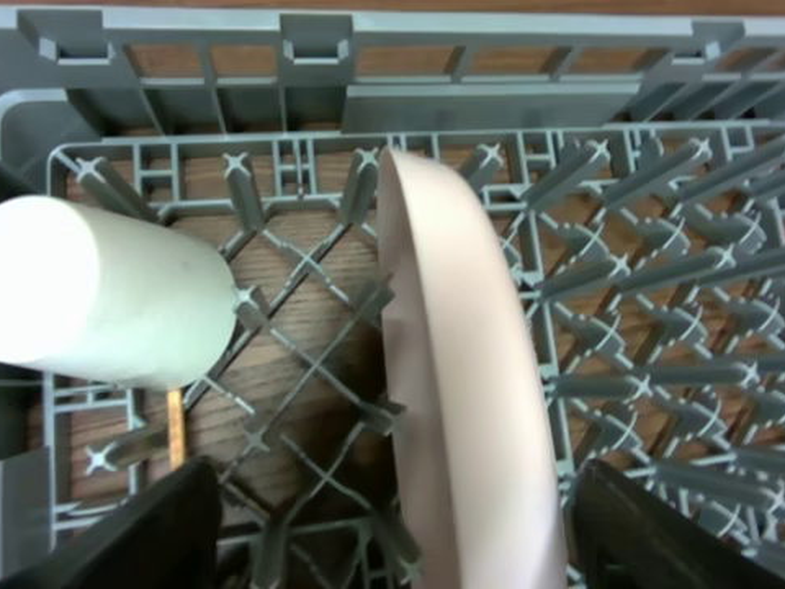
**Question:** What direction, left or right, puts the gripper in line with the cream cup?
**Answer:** Left.

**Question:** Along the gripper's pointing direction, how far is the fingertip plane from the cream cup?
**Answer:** Around 8.4 centimeters.

